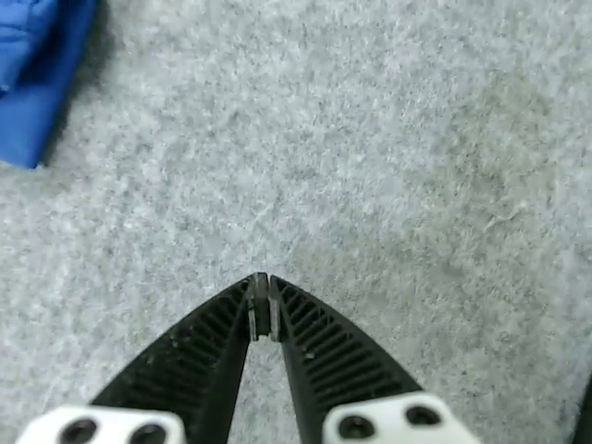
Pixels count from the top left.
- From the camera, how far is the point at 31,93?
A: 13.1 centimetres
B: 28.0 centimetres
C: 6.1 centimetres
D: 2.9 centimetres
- A
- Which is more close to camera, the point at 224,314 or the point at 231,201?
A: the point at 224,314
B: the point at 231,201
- A
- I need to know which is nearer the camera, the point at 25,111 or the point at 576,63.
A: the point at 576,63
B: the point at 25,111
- B
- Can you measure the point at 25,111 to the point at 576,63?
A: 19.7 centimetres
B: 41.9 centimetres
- A
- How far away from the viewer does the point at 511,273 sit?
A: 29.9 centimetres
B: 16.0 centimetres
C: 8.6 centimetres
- B
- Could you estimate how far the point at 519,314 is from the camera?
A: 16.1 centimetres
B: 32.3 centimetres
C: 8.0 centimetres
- A
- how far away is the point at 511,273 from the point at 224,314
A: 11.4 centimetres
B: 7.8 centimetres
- A
